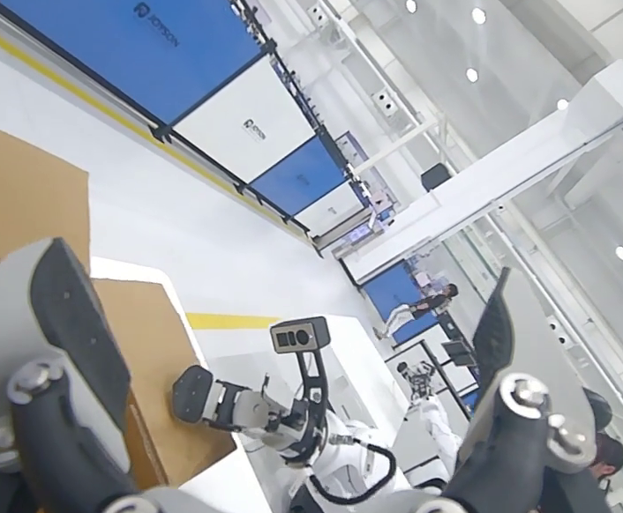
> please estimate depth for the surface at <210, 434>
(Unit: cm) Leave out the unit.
47.7
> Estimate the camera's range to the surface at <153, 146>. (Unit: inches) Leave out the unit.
120.4
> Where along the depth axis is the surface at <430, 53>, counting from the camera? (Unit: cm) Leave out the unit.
664.2
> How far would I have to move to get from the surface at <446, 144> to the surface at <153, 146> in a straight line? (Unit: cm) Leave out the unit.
503.6
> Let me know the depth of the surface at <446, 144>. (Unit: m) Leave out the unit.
6.737
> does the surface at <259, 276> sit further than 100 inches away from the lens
yes
